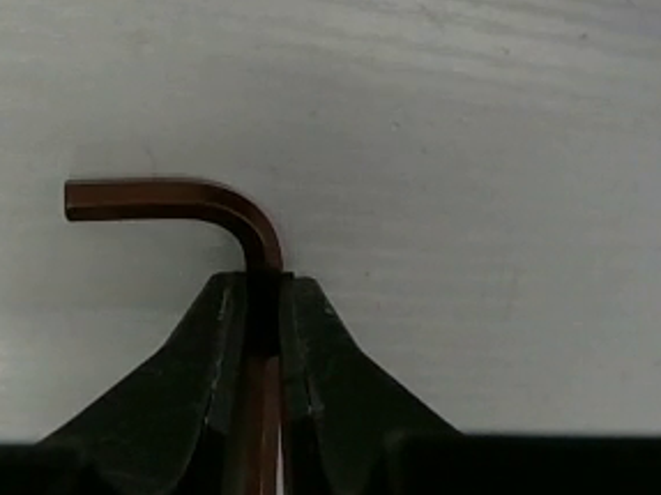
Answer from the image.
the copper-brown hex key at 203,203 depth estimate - 0.145 m
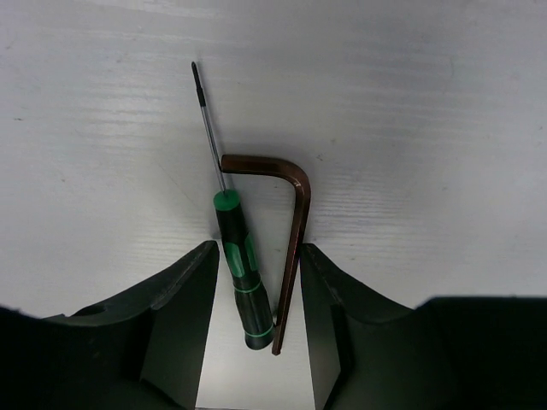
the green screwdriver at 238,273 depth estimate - 0.150 m
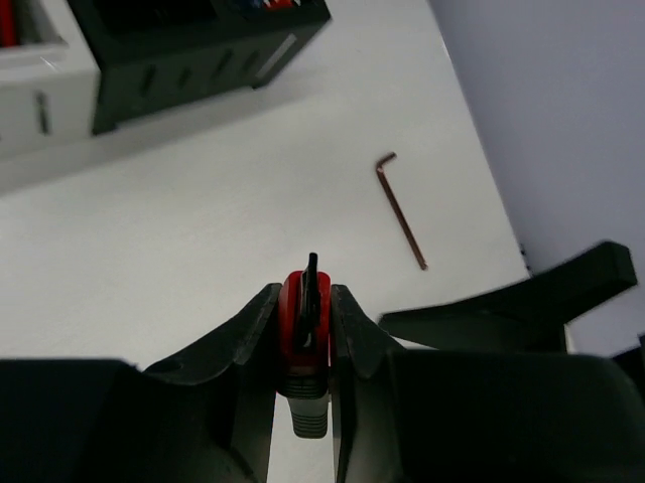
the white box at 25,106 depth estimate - 0.235 m
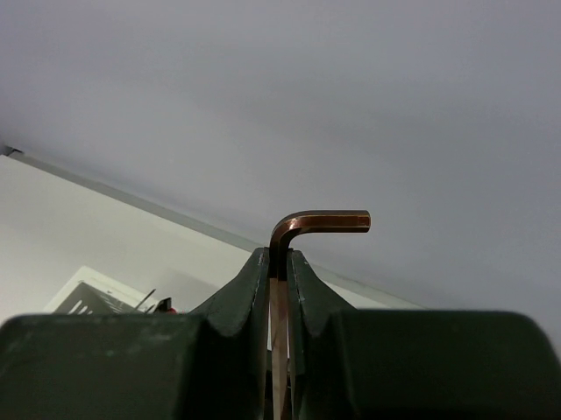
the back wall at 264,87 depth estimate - 0.324 m
